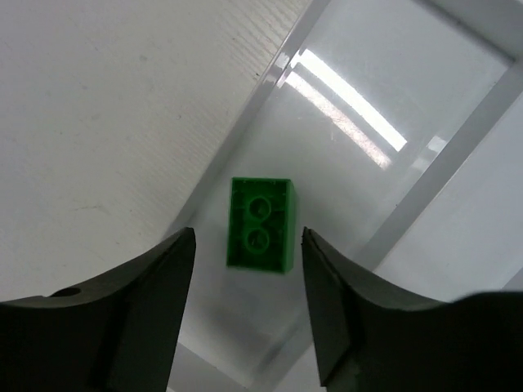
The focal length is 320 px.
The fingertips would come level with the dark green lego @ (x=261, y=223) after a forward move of 15 millimetres.
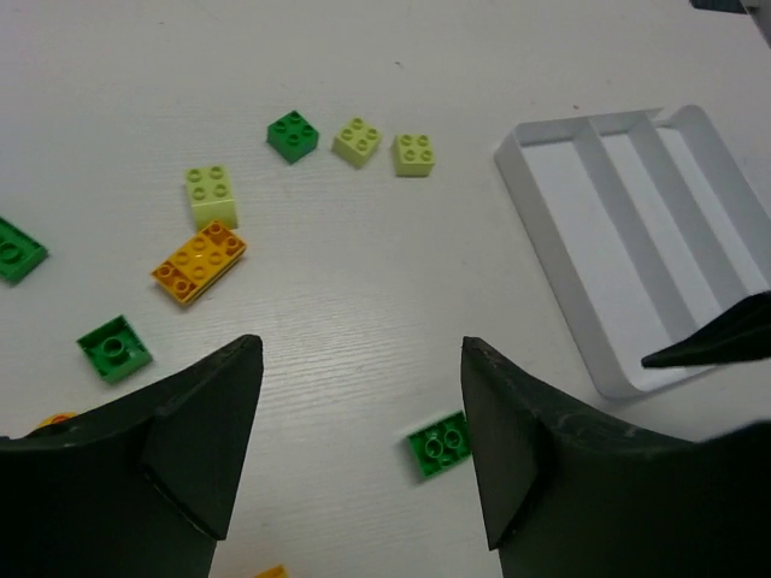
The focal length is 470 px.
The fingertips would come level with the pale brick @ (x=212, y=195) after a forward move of 203 millimetres.
